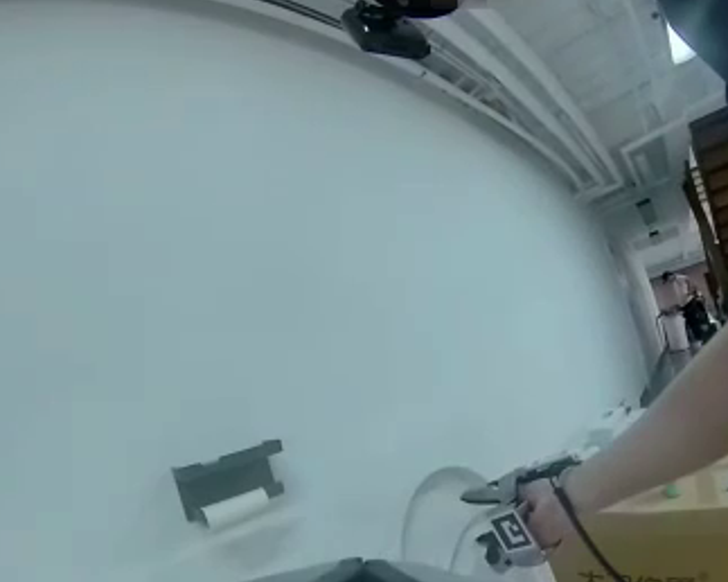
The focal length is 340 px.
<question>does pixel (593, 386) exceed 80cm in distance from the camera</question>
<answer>Yes.</answer>
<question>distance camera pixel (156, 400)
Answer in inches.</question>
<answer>19.7in.</answer>
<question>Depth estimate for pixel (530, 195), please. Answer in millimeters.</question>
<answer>2312mm.</answer>
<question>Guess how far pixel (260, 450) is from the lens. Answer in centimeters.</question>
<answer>50.7cm.</answer>
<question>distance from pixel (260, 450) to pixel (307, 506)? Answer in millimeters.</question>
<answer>172mm.</answer>
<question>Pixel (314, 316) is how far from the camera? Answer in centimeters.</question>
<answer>77.5cm.</answer>
